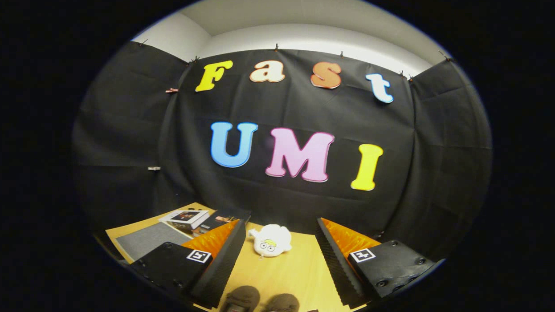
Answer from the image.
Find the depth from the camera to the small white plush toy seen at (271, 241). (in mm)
468
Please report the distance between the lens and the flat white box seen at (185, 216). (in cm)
53
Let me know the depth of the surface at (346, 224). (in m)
0.75
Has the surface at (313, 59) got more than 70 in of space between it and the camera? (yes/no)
No
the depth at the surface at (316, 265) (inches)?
15
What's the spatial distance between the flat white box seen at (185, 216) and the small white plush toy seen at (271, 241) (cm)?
42
